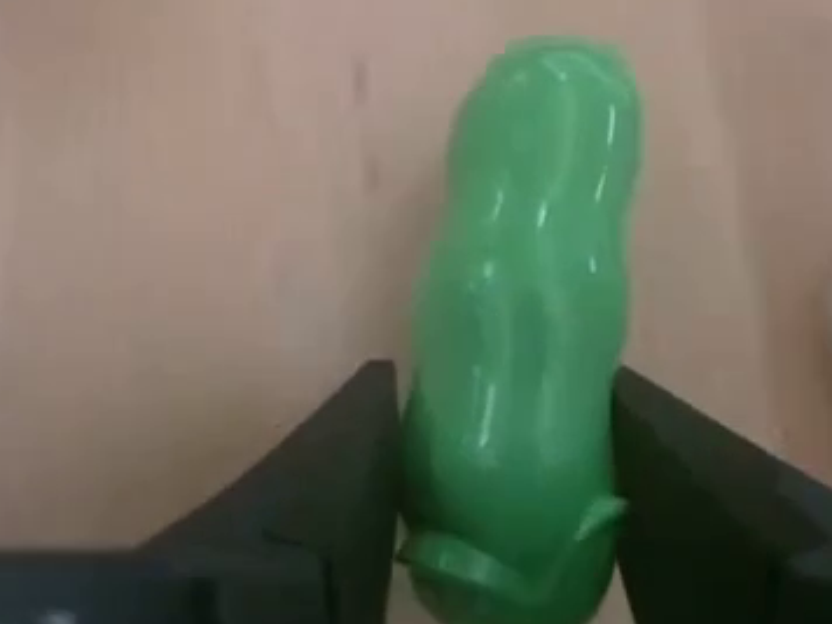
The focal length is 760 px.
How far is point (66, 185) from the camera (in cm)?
11.2
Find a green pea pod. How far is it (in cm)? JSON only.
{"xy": [515, 505], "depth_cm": 9.2}
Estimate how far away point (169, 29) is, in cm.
12.1
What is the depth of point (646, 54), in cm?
14.8
